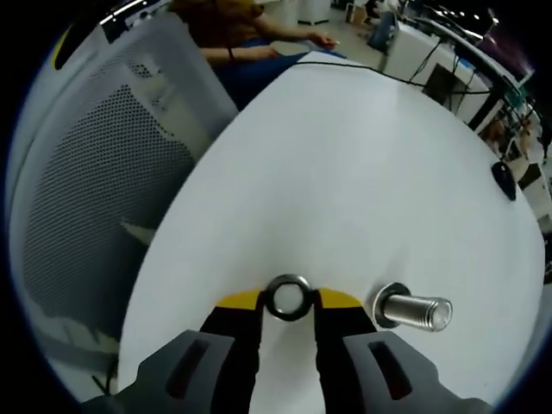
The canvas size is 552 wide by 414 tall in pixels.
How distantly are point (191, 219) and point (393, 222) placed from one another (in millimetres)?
177

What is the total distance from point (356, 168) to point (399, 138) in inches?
3.37

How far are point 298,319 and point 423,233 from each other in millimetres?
135

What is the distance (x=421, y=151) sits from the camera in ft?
0.546

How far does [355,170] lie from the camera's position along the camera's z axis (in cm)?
15.8

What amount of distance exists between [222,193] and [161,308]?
0.120 metres

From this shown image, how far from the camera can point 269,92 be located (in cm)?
20.4

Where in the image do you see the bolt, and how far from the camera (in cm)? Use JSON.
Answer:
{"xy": [416, 313], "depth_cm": 6.7}

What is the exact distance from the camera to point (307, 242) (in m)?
0.137

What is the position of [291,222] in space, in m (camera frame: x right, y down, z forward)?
(0.007, 0.009, 0.143)

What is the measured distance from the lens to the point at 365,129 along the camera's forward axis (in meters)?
0.176

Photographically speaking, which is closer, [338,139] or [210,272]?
[210,272]

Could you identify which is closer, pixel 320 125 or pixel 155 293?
pixel 155 293

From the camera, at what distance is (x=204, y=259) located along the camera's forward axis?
13.5 centimetres

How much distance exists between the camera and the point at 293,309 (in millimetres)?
119

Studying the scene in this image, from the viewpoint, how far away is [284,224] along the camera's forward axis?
0.467 feet

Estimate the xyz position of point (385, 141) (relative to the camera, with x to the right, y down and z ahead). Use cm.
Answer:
(11.4, -7.7, 17.0)

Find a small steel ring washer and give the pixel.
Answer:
(269, 300)
